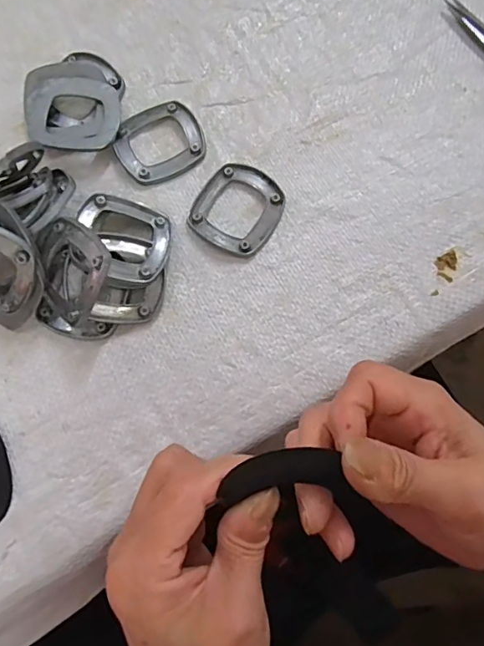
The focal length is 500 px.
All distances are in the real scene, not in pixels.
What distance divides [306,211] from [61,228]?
16.1 centimetres

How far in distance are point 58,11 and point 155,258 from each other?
0.232m

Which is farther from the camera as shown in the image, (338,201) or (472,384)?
(472,384)

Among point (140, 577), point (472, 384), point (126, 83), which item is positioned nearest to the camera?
point (140, 577)

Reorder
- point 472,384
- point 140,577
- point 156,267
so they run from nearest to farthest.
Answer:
point 140,577 → point 156,267 → point 472,384

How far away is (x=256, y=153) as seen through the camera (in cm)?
34.8

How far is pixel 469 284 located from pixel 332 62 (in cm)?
19.2

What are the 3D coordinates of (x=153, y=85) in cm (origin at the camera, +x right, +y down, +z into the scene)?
(-6.6, -17.8, 36.3)

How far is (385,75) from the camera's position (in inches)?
14.20

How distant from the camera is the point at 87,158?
35.0 cm

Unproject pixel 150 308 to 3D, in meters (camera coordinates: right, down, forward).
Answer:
(-0.059, -0.010, 0.320)

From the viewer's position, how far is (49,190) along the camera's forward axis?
1.023ft

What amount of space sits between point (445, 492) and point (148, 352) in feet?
0.624

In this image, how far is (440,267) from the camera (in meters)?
0.332

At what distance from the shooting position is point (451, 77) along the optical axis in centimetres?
36.1

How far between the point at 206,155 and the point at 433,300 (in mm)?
184

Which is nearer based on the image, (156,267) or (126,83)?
(156,267)

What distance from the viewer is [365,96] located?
1.172 feet

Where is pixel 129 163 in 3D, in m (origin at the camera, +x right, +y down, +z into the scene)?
(-0.079, -0.112, 0.342)

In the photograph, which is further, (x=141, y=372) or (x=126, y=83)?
(x=126, y=83)

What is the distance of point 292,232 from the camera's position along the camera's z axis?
338mm

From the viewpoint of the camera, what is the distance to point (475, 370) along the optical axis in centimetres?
102.3

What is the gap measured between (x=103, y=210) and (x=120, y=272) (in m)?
0.044
